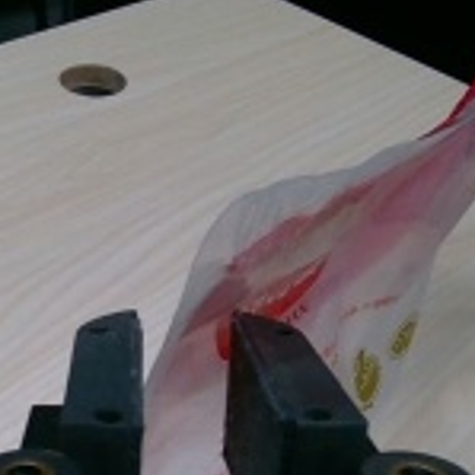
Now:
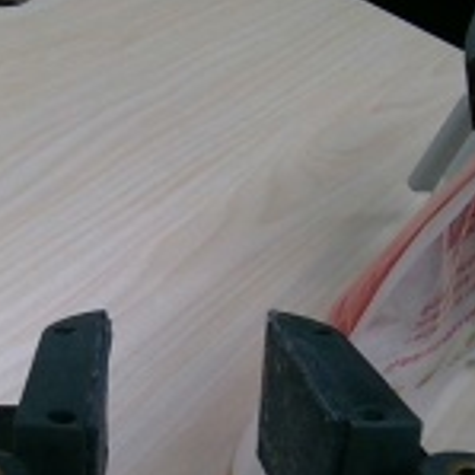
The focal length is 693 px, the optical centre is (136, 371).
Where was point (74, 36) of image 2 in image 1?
[167, 125]
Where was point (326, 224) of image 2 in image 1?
[428, 319]
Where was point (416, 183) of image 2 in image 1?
out of view
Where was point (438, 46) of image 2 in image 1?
out of view
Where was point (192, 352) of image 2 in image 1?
hidden
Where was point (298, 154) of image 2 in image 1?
hidden
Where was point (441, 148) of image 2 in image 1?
out of view
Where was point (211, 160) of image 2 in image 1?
hidden
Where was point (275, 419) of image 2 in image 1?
on the gripper
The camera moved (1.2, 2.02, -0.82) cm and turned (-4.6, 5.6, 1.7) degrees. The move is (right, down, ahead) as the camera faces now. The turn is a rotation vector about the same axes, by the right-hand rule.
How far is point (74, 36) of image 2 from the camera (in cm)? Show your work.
Match in image 1: (167, 125)
Lens distortion: small
With the camera's turn undone = (167, 125) rotated by (4.6, -5.6, -1.7) degrees = (91, 60)
Disparity in y = 60 - 36 = 24 px
Pixels from centre = 60 - 371 = -311 px
Depth = (focal length · move down - pixels from centre · move ahead) / disparity = (693 · 2.02 - (-311) · (-0.82)) / 24 = (1399.86 - 255.02) / 24 = 1144.84 / 24 = 47.7 cm
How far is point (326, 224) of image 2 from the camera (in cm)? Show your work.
Match in image 1: (428, 319)
Lens distortion: small
With the camera's turn undone = (428, 319) rotated by (4.6, -5.6, -1.7) degrees = (351, 258)
Disparity in y = 258 - 224 = 34 px
Pixels from centre = 258 - 371 = -113 px
Depth = (focal length · move down - pixels from centre · move ahead) / disparity = (693 · 2.02 - (-113) · (-0.82)) / 34 = (1399.86 - 92.66) / 34 = 1307.2 / 34 = 38.4 cm
